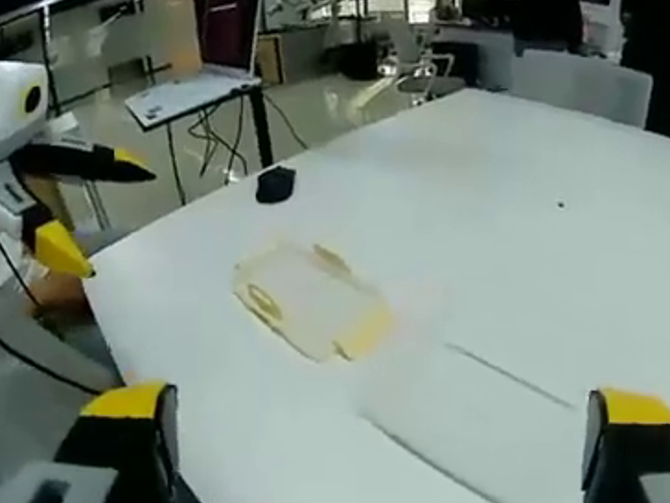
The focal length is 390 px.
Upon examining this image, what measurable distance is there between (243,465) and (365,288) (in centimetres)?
23.3

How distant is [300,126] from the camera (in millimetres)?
3192

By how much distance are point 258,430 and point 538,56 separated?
1.205 metres

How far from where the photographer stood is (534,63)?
38.28 inches

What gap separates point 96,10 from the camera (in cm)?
404.0

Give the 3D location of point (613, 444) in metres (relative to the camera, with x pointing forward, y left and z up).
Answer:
(0.063, -0.061, -0.047)

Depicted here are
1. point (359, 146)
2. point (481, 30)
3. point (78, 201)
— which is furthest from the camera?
point (481, 30)

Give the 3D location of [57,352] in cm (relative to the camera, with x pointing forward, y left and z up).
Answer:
(29.7, 27.0, -10.6)

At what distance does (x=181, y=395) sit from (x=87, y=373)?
10.5 centimetres

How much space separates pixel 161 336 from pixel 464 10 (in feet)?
15.760

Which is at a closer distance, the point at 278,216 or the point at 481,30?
the point at 278,216

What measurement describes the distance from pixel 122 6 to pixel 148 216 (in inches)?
176.87

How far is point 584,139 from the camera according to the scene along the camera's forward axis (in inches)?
28.84

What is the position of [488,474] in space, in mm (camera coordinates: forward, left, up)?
(243, -110, -174)

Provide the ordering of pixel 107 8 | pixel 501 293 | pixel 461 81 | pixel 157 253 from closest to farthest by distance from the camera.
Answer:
pixel 501 293
pixel 157 253
pixel 461 81
pixel 107 8

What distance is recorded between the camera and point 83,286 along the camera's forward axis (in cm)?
48.4

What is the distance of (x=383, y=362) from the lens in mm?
348

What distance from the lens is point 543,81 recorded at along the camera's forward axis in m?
0.969

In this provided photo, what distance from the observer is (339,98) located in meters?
3.829

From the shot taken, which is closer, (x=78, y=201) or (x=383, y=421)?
(x=383, y=421)

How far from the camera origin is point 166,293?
1.489ft

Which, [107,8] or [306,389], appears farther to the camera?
[107,8]

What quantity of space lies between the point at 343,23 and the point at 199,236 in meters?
5.086
